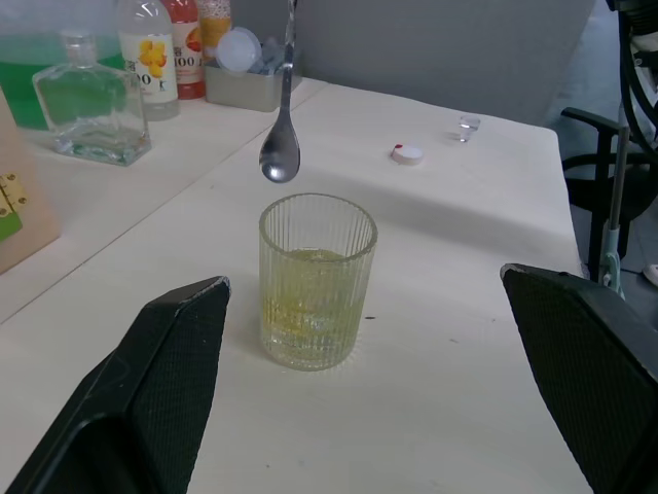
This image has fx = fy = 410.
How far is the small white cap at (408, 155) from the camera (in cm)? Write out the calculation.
Actual span: about 3.9 cm
Opposite edges: (392, 152), (422, 158)
Apparent span = sqrt((422 - 392)^2 + (158 - 152)^2) = 31 px
Depth = focal length * actual span / apparent span = 410 * 3.9 / 31 = 51.6 cm
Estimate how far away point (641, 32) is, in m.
0.28
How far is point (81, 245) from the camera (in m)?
0.34
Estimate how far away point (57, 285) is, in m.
0.31
